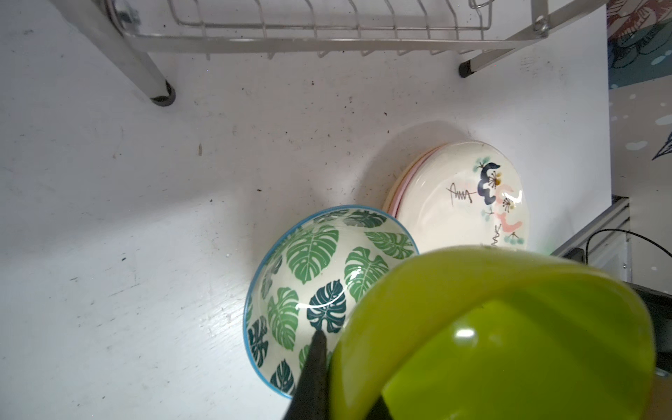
farther from camera: the surface at (326, 160) than the surface at (390, 245)?
yes

Say the depth of the surface at (322, 196). Report lengths in centimetres. Answer in a sentence.
It's about 22.1cm away.

Which sits closer to the camera, the surface at (317, 59) or the surface at (189, 116), in this frame? Tell me briefly.
Going with the surface at (189, 116).

Tell me the distance from the camera to the surface at (78, 371). Report lengths in centimetres. Tell me briefly.
Estimated at 16.1cm.

Measure the straight-line distance from the surface at (78, 371) to the surface at (189, 116). Report lengths in centimetres. Tell me briefly.
Somewhere around 18.1cm.

Give me the range from the camera to the surface at (583, 393). Report lengths in centimetres. Tell me briefly.
Estimated at 9.4cm.

Taking depth into account, what's the distance between the surface at (583, 393) and the surface at (390, 245) (centimetres)? Tell me briefly.
Best guess: 10.8cm.

Measure the straight-line distance from the surface at (317, 59) to the surface at (326, 160). Report lengths in centimetres. Tell me briefly.
Straight line: 8.3cm.

